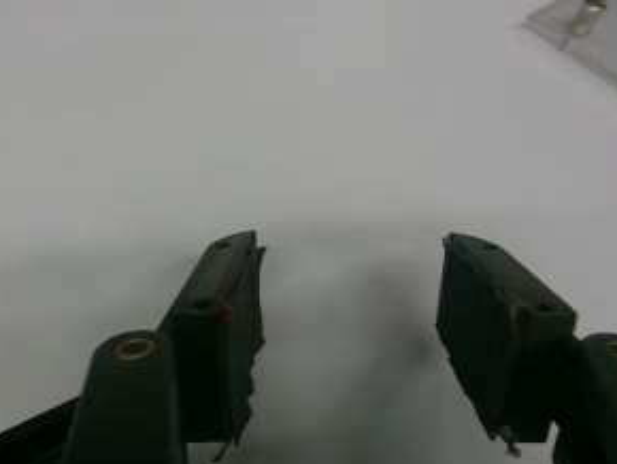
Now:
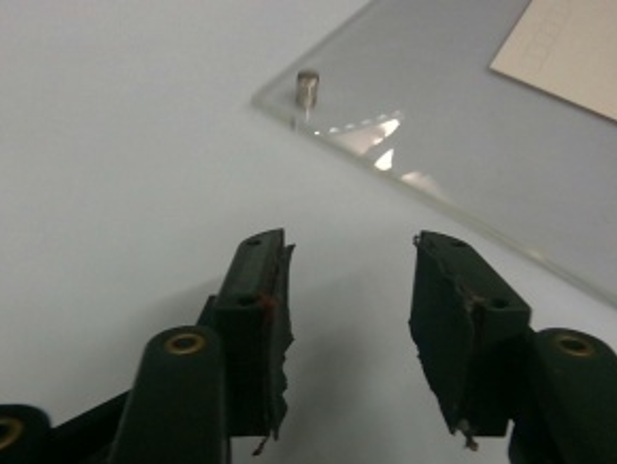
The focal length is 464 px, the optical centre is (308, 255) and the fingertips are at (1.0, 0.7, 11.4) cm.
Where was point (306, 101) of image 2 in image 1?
[579, 29]
